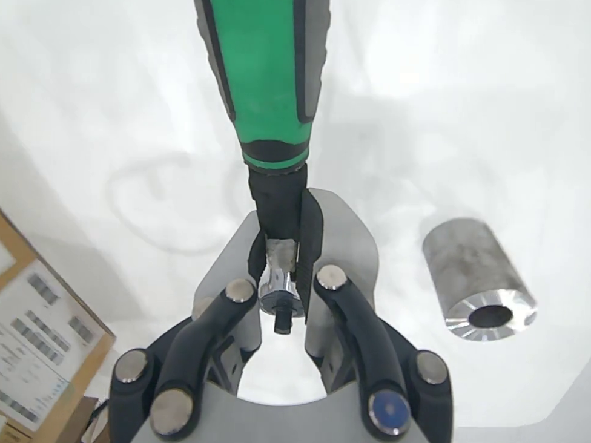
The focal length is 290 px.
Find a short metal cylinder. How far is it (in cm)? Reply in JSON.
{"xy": [484, 299], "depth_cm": 12.3}
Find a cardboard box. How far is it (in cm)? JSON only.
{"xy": [10, 348], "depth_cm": 20.6}
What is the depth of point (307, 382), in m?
0.287
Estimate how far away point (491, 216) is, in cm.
15.6
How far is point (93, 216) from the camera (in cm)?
20.2
